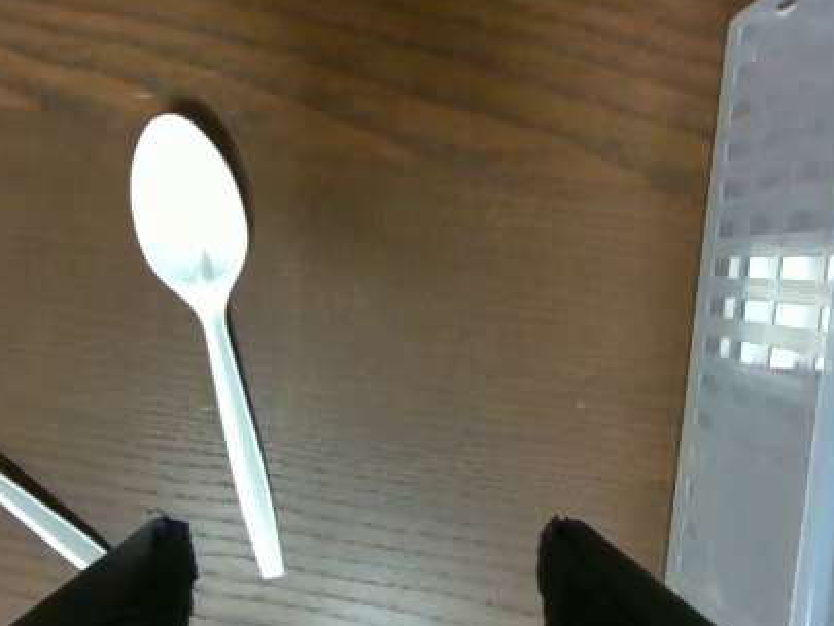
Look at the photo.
[request] From the camera's view, is it false that the handle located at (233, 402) is to the right of the gripper?
[reply] Yes
[request] Suppose the image is cut in two down the middle and only the left piece is saved. Is the handle in the saved piece?
[reply] Yes
